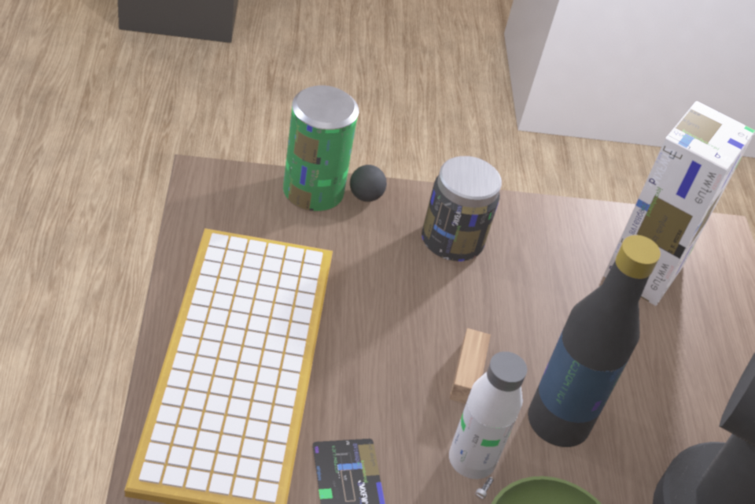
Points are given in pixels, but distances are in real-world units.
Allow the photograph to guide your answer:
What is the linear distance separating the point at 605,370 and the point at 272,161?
51.47 inches

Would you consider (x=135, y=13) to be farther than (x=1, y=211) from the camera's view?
Yes

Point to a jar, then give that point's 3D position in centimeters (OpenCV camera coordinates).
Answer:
(462,209), at (8.3, -4.2, 103.0)

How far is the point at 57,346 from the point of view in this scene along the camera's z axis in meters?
1.702

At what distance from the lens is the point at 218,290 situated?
3.256ft

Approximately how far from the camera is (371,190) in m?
1.102

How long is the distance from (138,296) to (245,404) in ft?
3.075

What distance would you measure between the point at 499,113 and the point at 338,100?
4.240ft

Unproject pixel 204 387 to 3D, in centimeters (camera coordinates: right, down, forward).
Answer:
(-15.1, 11.8, 91.5)

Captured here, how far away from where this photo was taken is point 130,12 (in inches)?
88.93

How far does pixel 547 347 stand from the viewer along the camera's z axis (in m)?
1.026

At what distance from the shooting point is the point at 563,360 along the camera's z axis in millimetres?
883

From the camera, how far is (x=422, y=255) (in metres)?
1.087

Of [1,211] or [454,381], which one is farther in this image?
[1,211]

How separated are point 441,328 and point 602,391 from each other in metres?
0.190

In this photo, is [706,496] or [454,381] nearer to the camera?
[706,496]

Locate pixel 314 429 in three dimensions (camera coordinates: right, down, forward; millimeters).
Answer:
(-55, 156, 922)

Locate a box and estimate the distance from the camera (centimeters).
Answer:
[684, 190], 98.6 centimeters

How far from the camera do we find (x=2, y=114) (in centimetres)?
205.6
